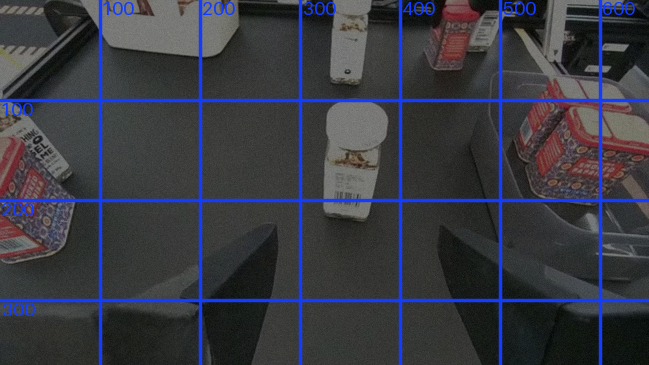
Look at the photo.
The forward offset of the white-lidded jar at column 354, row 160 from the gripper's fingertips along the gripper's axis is fourteen centimetres.
